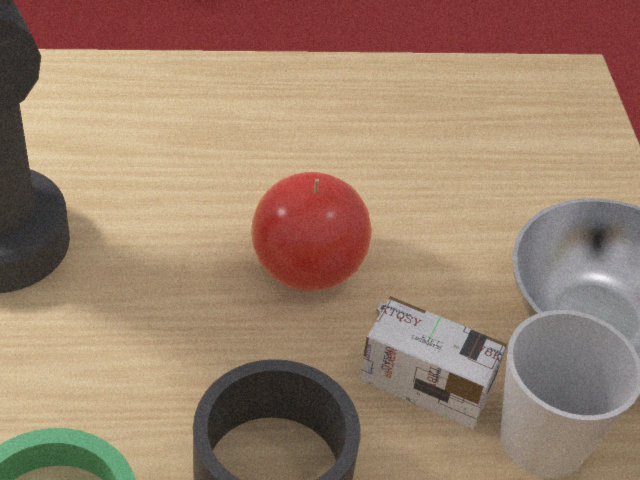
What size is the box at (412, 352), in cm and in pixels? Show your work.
Real size ~ 7.9 cm
Endpoints: (368, 334), (492, 387)
Size in the image = sqrt((492 - 368)**2 + (387 - 334)**2) = 135 px
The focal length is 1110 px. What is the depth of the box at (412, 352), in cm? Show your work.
Distance = focal length * real size / size in the image = 1110 * 7.9 / 135 = 65.0 cm
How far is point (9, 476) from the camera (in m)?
0.621
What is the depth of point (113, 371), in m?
0.682
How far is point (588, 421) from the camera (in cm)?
59.2
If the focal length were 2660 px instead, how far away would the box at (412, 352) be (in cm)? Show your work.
Distance = focal length * real size / size in the image = 2660 * 7.9 / 135 = 155.7 cm
